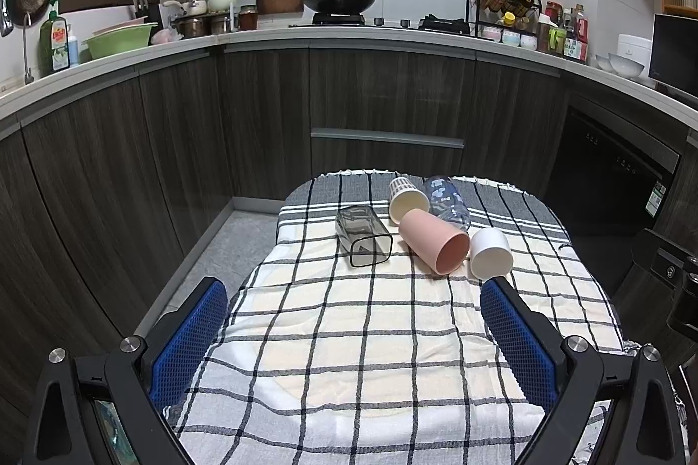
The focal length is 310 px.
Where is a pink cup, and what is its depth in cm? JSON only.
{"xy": [438, 242], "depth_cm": 41.4}
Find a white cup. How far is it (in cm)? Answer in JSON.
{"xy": [491, 258], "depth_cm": 40.8}
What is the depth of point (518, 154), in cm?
108.3
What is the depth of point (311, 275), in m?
0.433
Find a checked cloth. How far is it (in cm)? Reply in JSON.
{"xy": [347, 384], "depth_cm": 28.3}
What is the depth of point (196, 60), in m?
0.892
